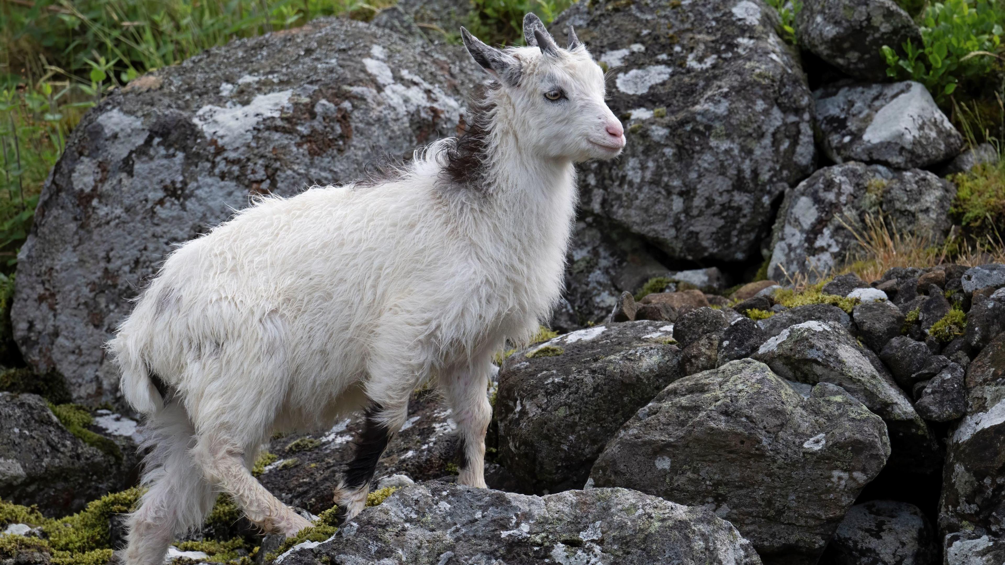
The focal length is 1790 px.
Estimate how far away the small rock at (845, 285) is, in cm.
1459.4
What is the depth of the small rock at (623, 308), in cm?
1617.2
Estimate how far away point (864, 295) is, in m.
13.836
